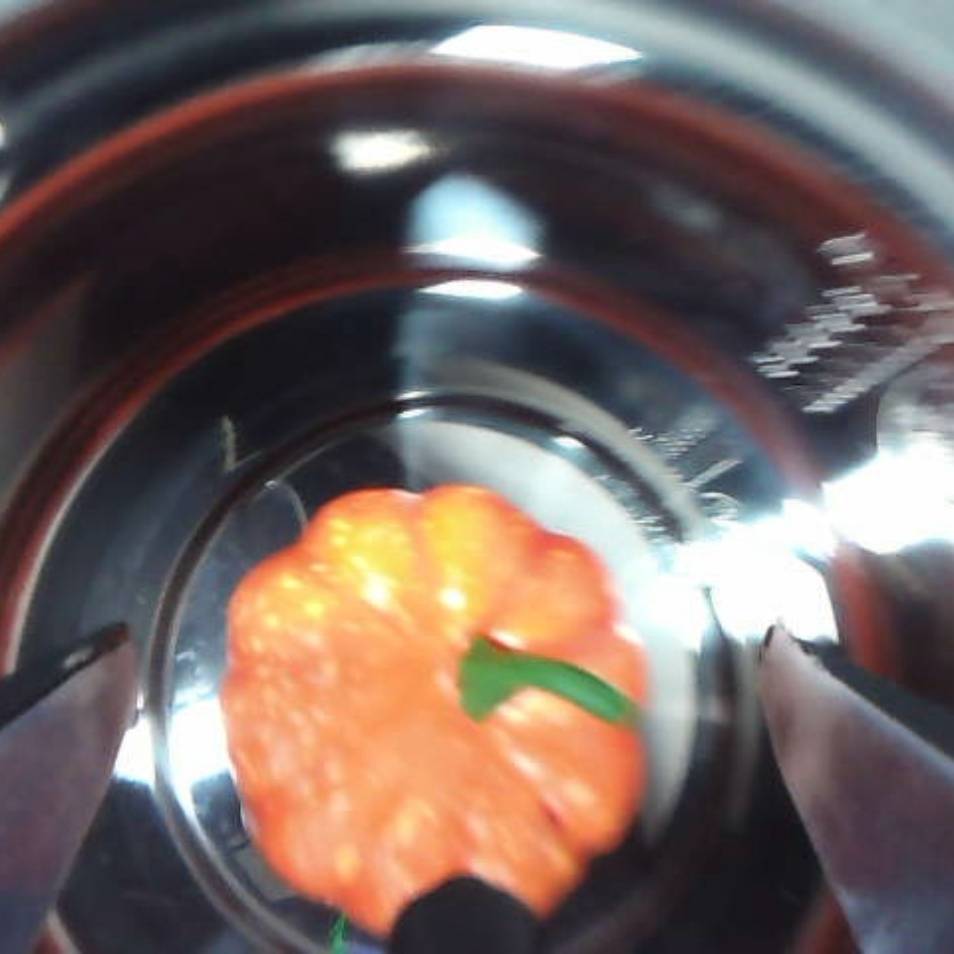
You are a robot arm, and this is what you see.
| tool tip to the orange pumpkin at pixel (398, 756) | 30 millimeters. |
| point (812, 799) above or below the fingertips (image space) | Below. |
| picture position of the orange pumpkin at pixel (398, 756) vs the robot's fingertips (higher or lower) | Lower. |
